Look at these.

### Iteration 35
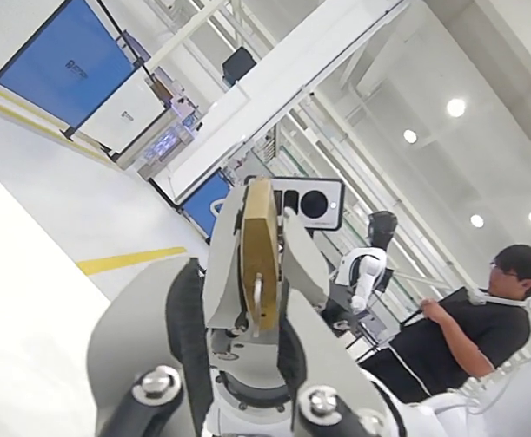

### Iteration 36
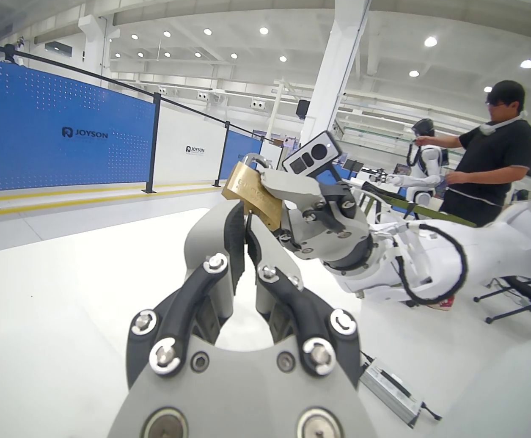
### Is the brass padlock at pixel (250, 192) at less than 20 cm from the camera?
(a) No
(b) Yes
(b) Yes

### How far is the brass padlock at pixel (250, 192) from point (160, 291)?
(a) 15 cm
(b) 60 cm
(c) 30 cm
(c) 30 cm

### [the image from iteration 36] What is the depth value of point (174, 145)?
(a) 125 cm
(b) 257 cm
(b) 257 cm

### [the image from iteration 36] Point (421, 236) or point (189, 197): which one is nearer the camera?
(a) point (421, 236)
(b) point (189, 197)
(a) point (421, 236)

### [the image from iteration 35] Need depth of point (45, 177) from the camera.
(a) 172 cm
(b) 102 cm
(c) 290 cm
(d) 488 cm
(c) 290 cm

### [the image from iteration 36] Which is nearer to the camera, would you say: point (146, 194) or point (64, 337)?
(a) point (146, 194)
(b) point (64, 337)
(b) point (64, 337)

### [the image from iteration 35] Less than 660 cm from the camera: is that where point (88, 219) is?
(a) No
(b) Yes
(b) Yes

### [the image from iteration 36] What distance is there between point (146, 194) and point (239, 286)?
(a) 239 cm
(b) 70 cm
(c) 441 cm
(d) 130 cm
(a) 239 cm

